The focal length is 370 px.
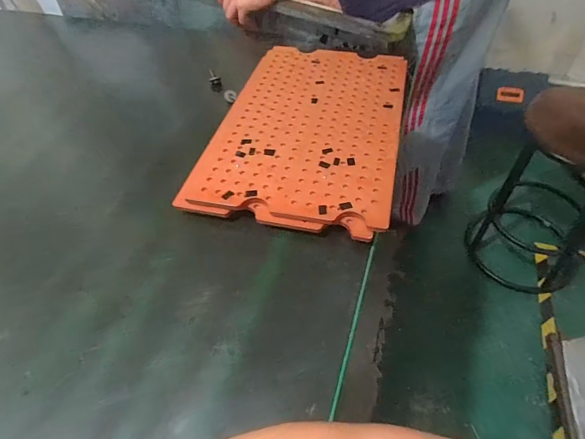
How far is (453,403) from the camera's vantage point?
951mm

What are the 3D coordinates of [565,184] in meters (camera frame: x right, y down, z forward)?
(0.798, -0.103, 1.033)

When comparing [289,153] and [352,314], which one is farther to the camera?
[289,153]

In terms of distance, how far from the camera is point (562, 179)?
1.040 m

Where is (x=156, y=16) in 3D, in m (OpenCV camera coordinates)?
(-0.352, -0.529, 0.989)

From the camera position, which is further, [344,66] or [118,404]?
[344,66]

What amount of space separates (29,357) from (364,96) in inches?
20.95

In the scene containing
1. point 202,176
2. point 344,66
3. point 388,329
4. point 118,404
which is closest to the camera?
point 118,404

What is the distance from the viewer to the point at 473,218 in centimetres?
116.0

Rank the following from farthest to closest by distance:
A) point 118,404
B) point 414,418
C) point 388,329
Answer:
point 388,329
point 414,418
point 118,404

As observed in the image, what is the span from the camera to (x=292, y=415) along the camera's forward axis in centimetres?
33.0

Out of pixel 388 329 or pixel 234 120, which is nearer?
pixel 234 120

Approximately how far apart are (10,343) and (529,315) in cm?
117.5

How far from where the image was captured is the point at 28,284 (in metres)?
0.438

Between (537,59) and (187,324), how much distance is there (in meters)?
1.535

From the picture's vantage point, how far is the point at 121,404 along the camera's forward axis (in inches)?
13.70

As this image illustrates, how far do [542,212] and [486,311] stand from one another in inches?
15.65

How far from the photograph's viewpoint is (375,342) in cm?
108.6

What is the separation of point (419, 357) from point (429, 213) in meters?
0.465

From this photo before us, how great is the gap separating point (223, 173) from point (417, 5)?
1.876ft

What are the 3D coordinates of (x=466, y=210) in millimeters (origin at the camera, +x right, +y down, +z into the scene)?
(568, -28, 1174)

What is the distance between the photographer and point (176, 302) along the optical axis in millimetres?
411

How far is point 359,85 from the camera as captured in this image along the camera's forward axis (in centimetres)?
59.1
